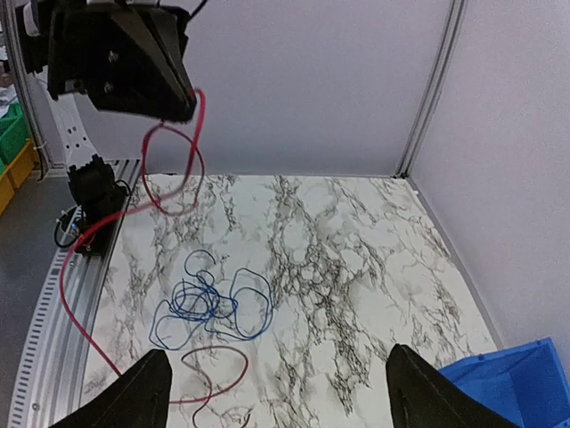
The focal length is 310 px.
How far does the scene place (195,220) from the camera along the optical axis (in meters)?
0.610

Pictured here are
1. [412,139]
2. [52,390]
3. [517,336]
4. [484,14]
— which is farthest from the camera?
[412,139]

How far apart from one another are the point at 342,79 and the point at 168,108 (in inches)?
24.02

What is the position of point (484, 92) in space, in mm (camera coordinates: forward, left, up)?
(513, -435, 251)

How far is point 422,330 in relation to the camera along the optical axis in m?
0.466

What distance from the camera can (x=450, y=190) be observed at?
65.1 centimetres

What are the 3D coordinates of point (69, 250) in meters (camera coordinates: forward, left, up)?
(0.512, 0.411, -0.076)

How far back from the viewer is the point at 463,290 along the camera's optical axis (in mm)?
535

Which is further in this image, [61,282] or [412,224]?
[412,224]

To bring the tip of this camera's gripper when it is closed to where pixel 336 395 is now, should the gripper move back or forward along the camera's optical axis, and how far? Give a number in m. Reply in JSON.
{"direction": "forward", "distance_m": 0.287}

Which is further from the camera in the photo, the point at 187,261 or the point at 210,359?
the point at 187,261

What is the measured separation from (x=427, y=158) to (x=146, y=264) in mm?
715

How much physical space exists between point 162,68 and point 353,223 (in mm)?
564

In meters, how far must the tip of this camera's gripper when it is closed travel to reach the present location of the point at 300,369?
0.362

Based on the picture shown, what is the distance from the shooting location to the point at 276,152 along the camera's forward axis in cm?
78.5

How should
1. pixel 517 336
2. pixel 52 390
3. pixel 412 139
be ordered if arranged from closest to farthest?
1. pixel 52 390
2. pixel 517 336
3. pixel 412 139

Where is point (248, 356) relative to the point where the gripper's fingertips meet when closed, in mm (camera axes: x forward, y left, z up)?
(323, 43, -159)

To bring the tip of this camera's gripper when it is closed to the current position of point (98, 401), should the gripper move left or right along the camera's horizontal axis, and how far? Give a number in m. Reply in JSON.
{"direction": "left", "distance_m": 0.047}

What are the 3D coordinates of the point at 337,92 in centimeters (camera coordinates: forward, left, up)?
(68.5, -14.4, 28.4)

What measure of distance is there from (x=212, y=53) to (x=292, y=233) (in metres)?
0.418

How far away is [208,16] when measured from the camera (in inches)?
21.12

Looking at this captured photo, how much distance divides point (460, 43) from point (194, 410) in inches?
34.77

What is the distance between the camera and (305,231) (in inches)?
24.35

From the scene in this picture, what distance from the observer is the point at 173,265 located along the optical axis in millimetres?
522

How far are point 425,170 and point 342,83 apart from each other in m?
0.321

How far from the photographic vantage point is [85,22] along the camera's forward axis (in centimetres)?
12.9

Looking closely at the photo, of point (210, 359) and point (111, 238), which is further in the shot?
point (111, 238)
